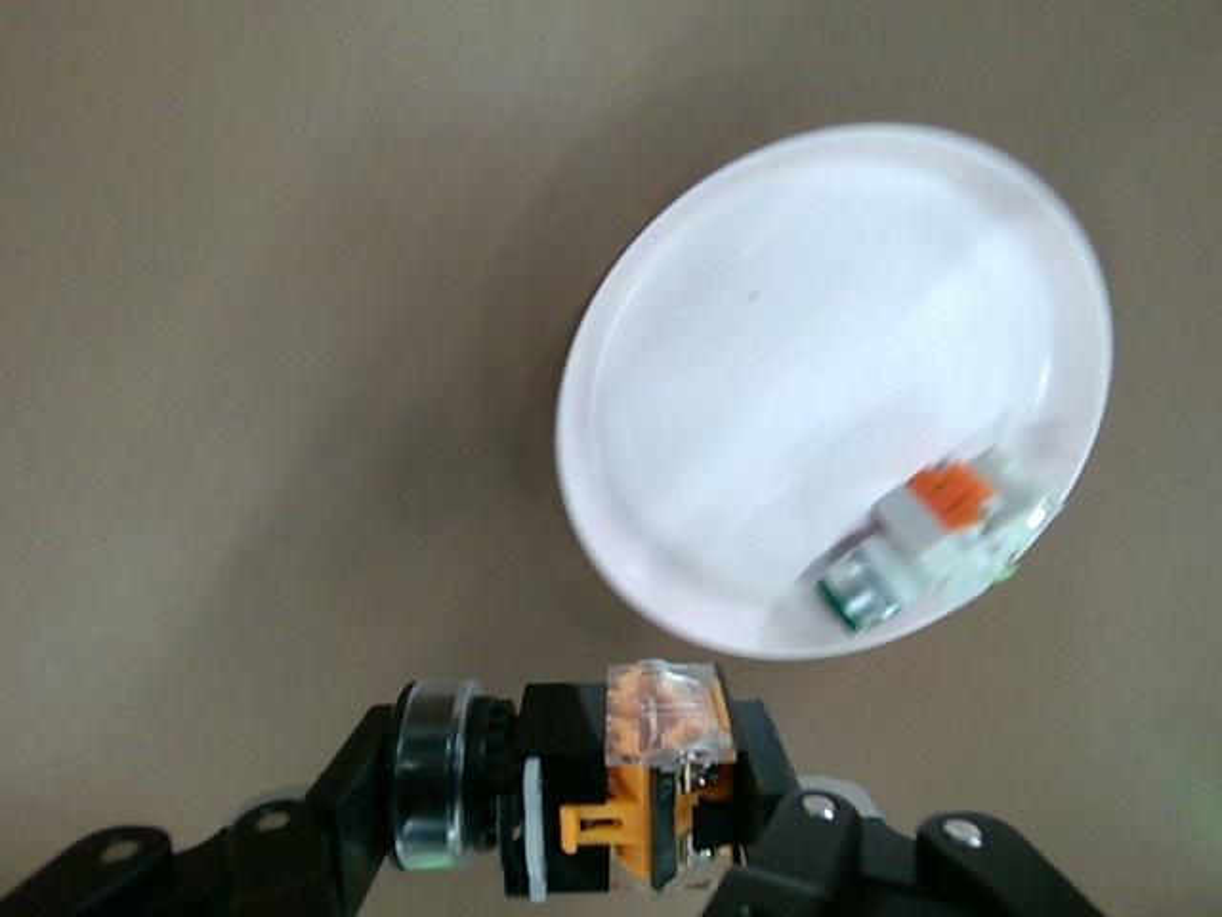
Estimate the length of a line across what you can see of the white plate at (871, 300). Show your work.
Actual size ~ 19.4 cm
Edges: (622, 596), (1038, 179)
Size in pixels = sqrt((1038 - 622)**2 + (596 - 179)**2) = 589 px
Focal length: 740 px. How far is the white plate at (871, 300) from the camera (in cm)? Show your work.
Depth = focal length * actual size / size in pixels = 740 * 19.4 / 589 = 24.4 cm
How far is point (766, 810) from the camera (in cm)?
11.8
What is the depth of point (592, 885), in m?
0.134
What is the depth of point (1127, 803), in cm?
37.3
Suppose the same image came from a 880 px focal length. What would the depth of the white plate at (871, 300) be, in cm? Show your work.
Depth = focal length * actual size / size in pixels = 880 * 19.4 / 589 = 29.0 cm
